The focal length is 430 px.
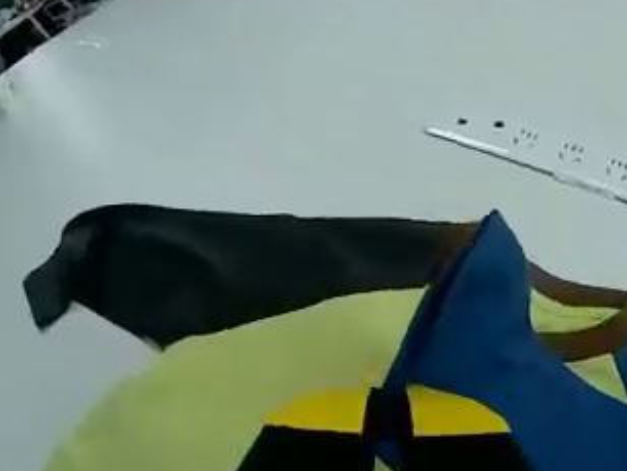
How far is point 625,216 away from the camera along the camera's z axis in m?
0.256

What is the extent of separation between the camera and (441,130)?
1.221ft

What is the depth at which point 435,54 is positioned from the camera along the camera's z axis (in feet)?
1.541

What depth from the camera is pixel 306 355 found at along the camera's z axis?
0.259m

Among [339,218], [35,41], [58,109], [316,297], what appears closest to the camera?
[316,297]

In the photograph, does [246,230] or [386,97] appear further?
[386,97]

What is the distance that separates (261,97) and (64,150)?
0.321 metres

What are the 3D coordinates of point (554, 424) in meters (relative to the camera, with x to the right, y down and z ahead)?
(0.115, 0.099, 0.177)

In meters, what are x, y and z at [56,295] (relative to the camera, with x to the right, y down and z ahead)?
(-0.242, 0.062, 0.353)

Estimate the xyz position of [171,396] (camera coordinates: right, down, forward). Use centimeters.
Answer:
(-9.6, 10.7, 26.3)

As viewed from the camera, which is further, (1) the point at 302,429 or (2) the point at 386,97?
(2) the point at 386,97

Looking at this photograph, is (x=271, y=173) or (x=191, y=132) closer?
(x=271, y=173)

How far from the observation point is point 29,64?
1128 mm

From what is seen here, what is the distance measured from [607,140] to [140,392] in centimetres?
42.2

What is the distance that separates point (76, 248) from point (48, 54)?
115.0 centimetres

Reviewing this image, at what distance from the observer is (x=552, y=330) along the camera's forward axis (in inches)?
8.61

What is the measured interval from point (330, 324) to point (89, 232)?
0.260 m

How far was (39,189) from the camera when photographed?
0.506 m

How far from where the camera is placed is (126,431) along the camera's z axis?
25.2cm

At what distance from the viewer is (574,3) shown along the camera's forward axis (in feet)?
1.644

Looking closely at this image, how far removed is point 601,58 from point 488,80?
15.4cm

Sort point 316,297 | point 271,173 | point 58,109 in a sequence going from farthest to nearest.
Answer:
point 58,109 > point 271,173 > point 316,297

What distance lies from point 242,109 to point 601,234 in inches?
15.57
